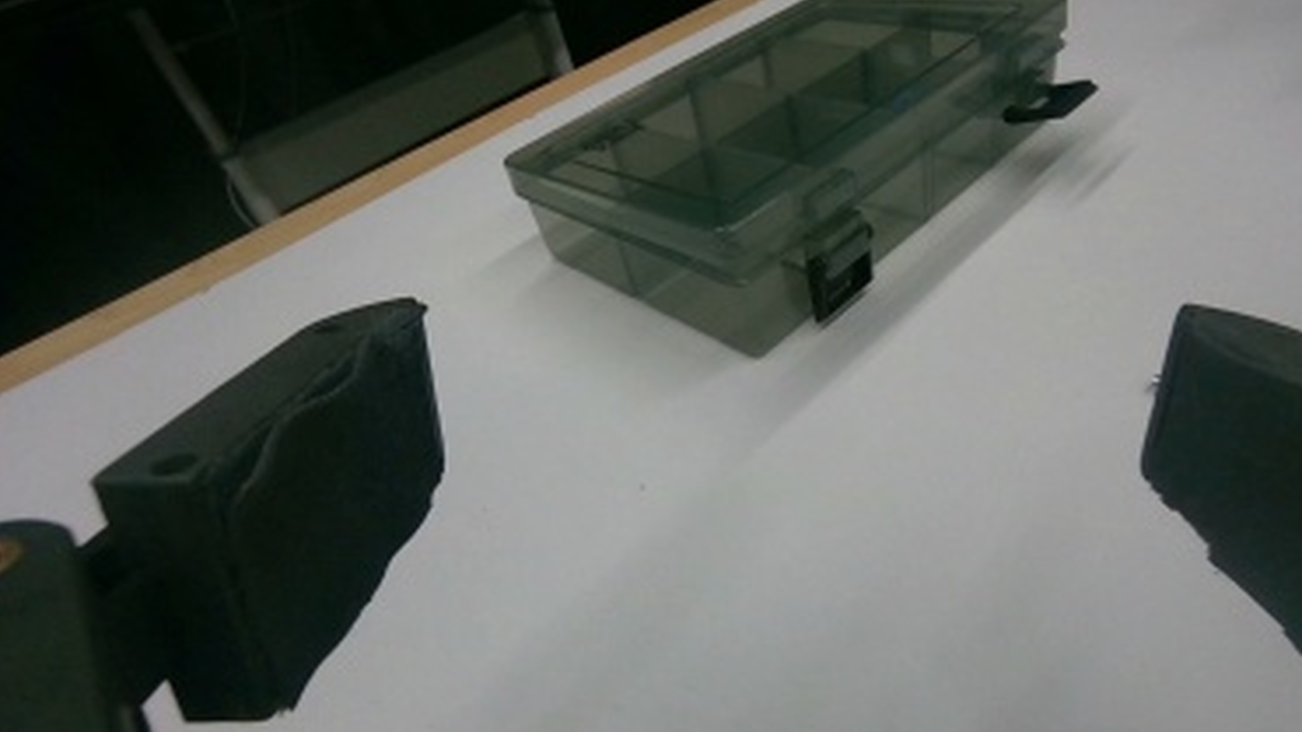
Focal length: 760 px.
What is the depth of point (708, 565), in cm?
19.3
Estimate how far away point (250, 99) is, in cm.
152.3
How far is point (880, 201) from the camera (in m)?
0.261
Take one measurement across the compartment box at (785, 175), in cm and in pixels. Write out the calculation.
Actual size ≈ 21.1 cm
Endpoints: (597, 276), (1063, 27)
Size in the image = √((1063 − 597)² + (276 − 27)²) = 528 px
